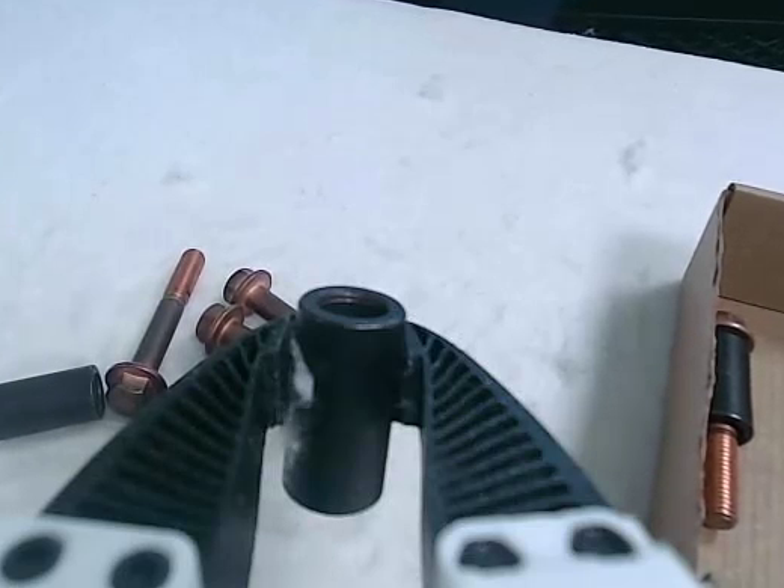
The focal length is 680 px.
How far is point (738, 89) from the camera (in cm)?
38.2
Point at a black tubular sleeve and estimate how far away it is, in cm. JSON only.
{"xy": [341, 447], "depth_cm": 12.9}
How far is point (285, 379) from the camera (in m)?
0.129
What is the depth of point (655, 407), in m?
0.230
